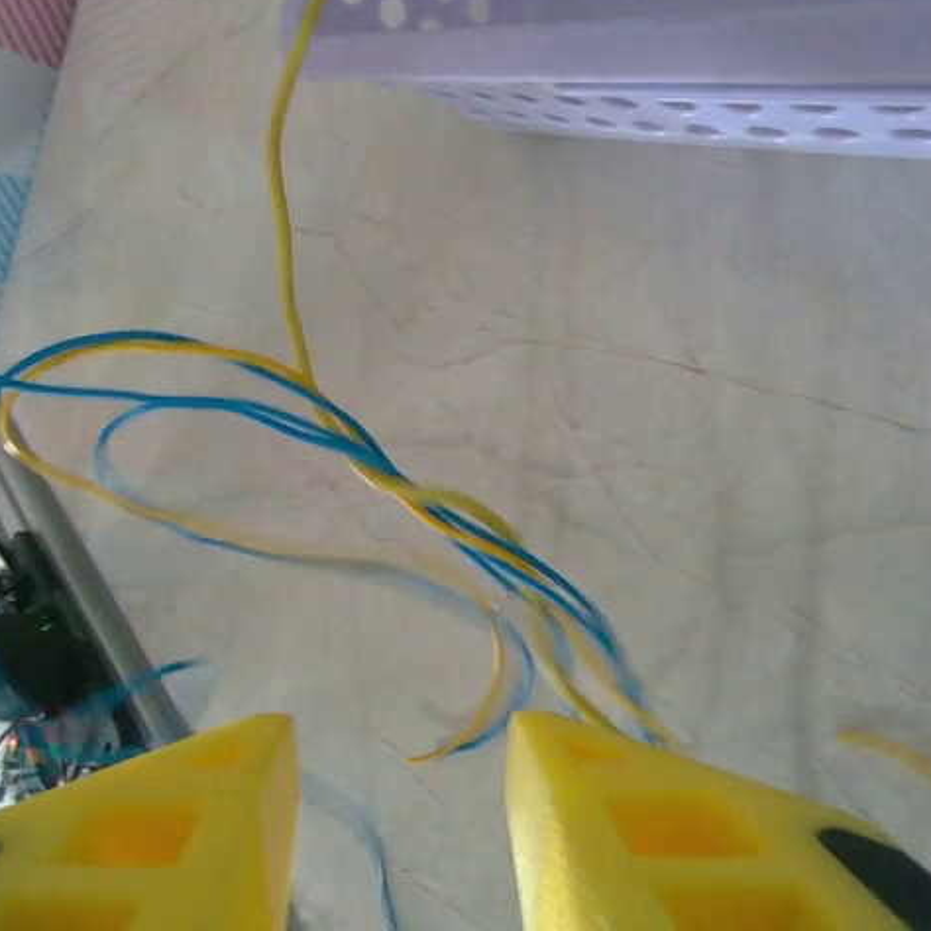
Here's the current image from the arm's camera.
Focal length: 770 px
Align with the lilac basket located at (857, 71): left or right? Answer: right
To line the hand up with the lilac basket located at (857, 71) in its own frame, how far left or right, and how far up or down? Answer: right: 6.3 centimeters / up: 7.4 centimeters
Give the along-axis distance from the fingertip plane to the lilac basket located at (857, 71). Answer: 5.1 centimeters
